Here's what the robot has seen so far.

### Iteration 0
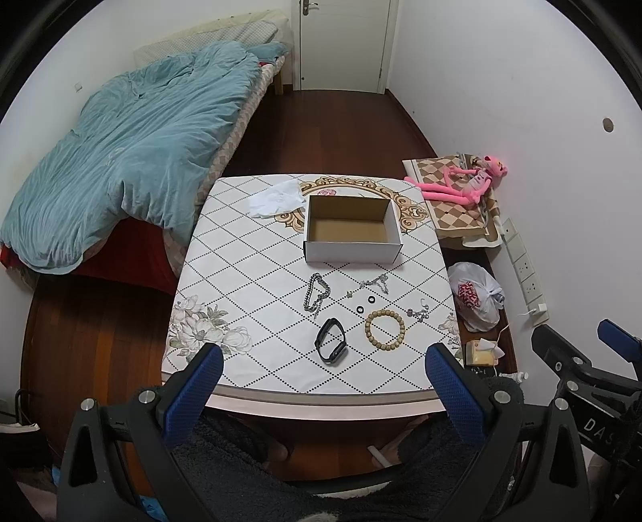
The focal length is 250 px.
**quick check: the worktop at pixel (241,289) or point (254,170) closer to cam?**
The worktop at pixel (241,289).

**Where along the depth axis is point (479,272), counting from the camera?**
84.0 cm.

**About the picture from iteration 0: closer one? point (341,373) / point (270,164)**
Point (341,373).


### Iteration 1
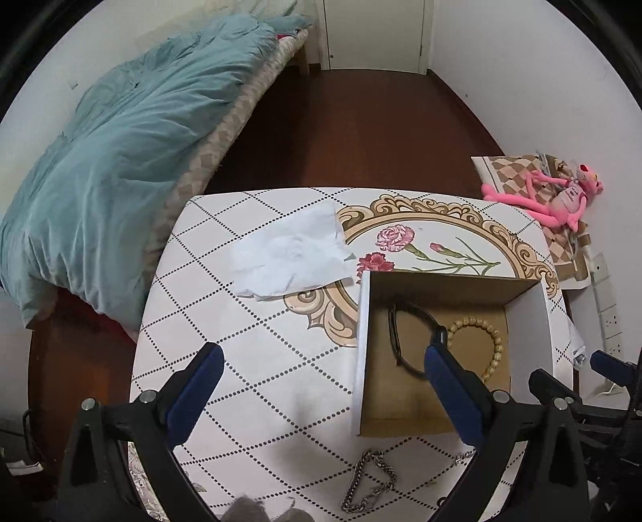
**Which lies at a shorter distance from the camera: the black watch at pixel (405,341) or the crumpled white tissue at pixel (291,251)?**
The black watch.

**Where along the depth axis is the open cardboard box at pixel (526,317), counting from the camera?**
18.0 cm.


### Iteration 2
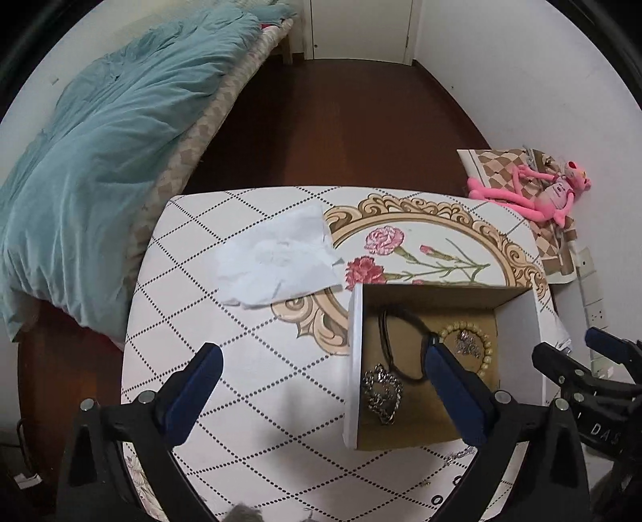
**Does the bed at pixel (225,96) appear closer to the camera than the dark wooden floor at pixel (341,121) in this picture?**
Yes.


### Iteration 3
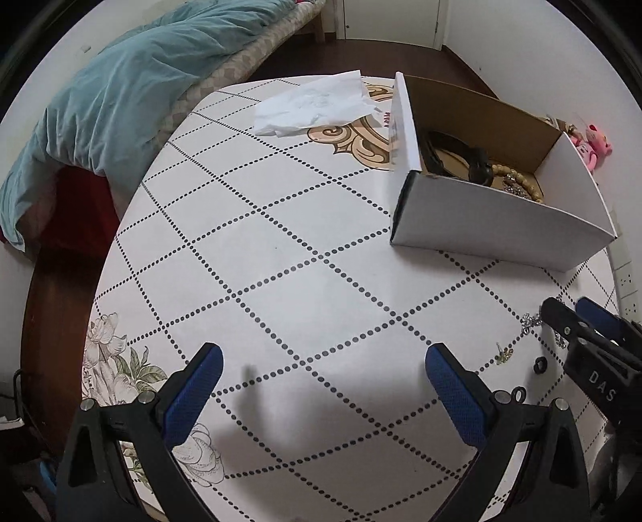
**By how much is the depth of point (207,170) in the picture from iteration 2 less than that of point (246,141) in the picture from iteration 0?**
51.2 cm.


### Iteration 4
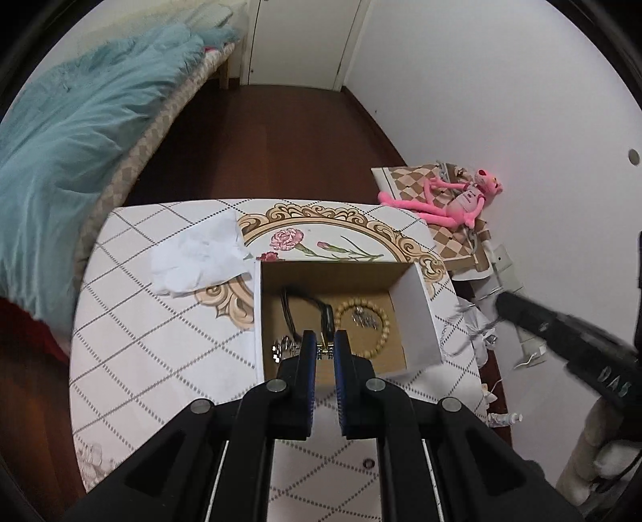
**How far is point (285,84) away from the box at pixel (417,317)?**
232.5 cm.

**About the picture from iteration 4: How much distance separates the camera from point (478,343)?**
62.7 cm.


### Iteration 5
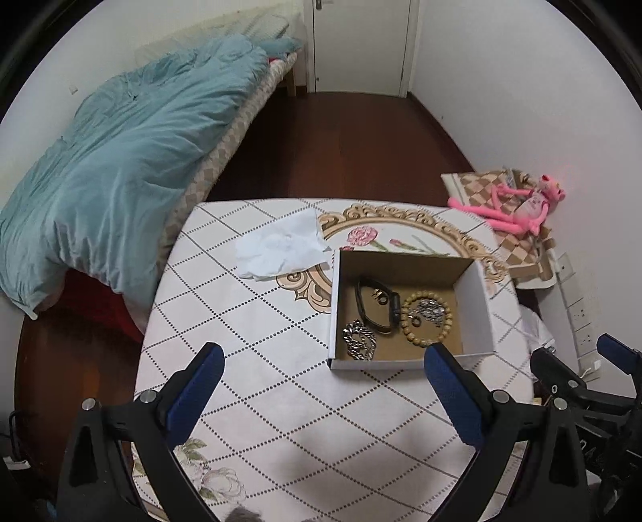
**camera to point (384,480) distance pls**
19.7 cm.

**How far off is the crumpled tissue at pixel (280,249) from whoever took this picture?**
34.6 cm.

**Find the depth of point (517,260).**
60.7 cm.

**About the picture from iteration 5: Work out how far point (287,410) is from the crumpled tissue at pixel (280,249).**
21.5 cm.

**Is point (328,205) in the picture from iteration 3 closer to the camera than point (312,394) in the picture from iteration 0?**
Yes.

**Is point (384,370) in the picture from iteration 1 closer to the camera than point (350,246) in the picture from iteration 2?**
Yes.

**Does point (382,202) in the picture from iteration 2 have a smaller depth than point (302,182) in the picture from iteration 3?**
No.

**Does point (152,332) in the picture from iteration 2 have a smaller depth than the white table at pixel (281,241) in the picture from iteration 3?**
No.

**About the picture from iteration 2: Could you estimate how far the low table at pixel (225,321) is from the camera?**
23.7 cm.

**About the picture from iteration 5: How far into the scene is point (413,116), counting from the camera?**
157.6 cm.

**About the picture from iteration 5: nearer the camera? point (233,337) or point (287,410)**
Point (287,410).

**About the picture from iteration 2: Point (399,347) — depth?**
22.2 cm.

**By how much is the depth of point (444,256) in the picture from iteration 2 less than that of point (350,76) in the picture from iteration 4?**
142.5 cm.

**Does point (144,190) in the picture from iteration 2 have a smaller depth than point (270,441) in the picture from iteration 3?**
No.

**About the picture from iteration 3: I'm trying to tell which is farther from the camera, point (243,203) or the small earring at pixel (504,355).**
Point (243,203).

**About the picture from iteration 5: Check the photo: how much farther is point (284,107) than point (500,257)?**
126.6 cm.

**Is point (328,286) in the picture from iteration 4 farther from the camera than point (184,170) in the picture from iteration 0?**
No.

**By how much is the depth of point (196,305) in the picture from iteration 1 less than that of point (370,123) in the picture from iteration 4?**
124.8 cm.

